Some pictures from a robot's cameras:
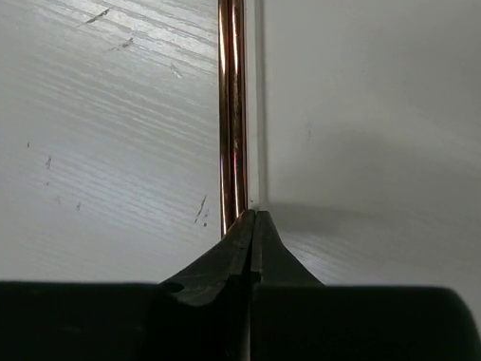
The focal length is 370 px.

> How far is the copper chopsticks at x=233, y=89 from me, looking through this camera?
Around 141 millimeters
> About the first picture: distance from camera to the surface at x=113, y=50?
Around 146 millimeters
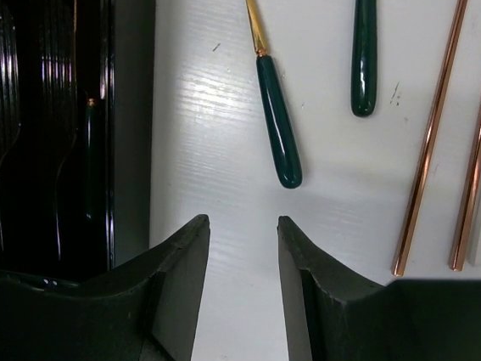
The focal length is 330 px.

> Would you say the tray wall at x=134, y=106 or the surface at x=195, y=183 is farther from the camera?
The surface at x=195, y=183
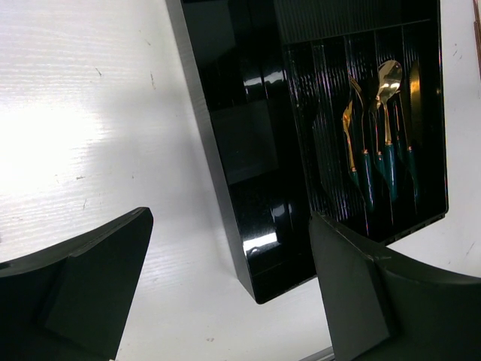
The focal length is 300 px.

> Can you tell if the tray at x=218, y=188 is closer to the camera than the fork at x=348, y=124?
Yes
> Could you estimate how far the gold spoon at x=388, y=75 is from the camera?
Around 334 millimeters
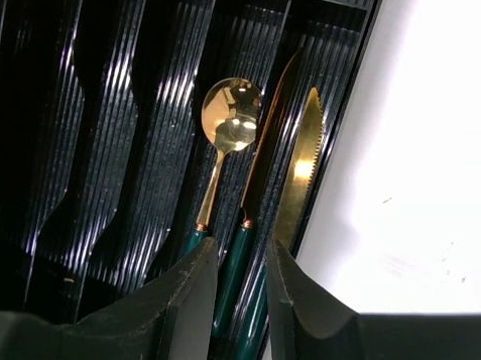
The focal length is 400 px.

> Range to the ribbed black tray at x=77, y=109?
Around 288 millimeters
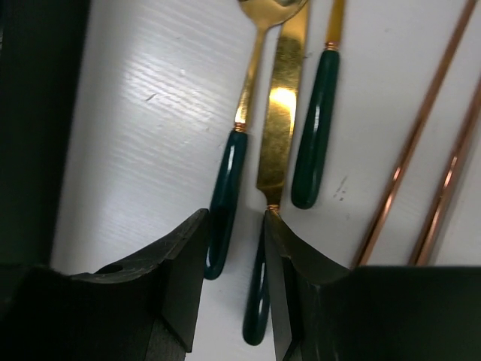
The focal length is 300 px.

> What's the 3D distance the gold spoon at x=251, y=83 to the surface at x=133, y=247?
Around 119 millimeters
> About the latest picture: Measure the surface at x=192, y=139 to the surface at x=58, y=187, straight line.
Around 86 millimeters
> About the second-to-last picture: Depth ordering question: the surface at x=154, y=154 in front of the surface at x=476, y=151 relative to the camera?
No
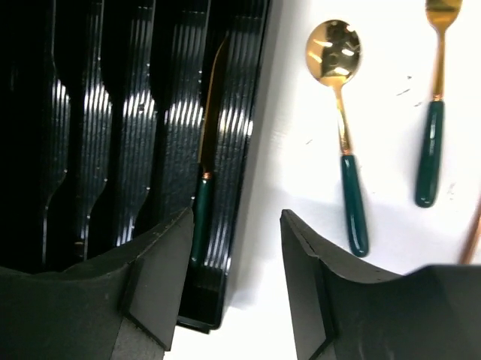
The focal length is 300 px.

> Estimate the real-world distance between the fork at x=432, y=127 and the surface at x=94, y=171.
Around 290 millimeters
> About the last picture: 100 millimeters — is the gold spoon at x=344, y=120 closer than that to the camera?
No
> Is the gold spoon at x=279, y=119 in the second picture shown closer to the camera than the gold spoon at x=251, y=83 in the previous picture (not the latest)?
No
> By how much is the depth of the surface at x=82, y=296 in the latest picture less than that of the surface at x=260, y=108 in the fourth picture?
174 millimeters
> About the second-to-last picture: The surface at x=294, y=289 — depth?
Around 61 millimeters
